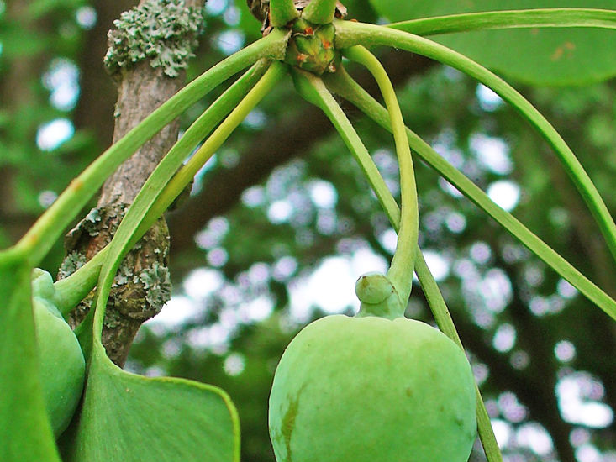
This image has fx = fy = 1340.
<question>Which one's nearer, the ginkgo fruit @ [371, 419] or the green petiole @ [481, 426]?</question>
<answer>The ginkgo fruit.</answer>
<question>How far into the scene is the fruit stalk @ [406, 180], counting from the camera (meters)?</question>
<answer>0.154 m.</answer>
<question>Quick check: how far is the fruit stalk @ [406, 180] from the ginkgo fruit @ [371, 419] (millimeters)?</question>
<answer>34 mm.</answer>
